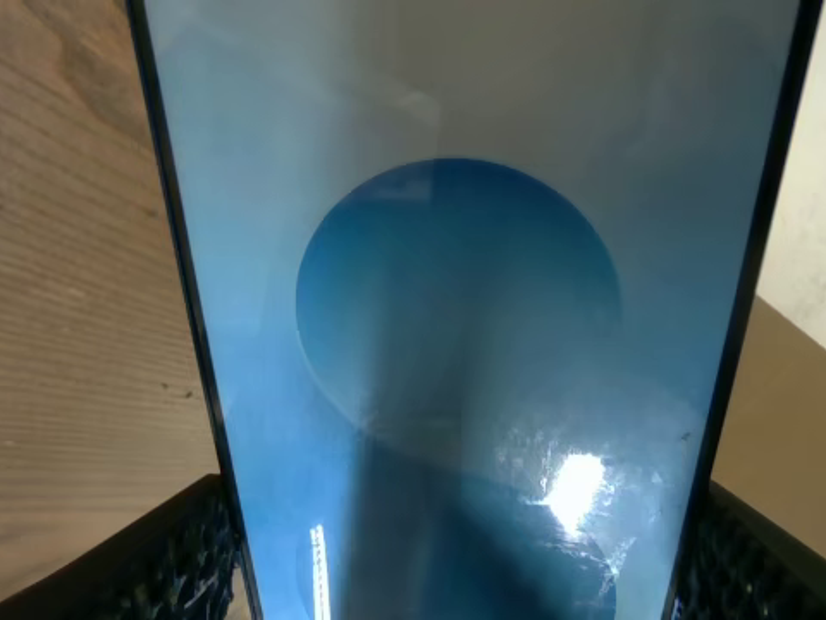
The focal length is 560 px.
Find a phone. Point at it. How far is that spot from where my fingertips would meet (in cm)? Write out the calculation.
Where the fingertips would meet: at (459, 509), depth: about 9.5 cm
Phone: at (470, 173), depth: about 6.8 cm
Forward = object depth - fingertip depth = 6.8 - 9.5 = -2.7 cm
Right of the fingertips: about 0.2 cm
Down from the fingertips: about -5.0 cm
Total distance = sqrt(forward^2 + right^2 + down^2) = sqrt((-2.7)^2 + 0.2^2 + (-5.0)^2) = 5.7 cm
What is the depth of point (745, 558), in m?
0.073
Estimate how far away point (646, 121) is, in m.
0.064
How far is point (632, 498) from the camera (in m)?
0.084
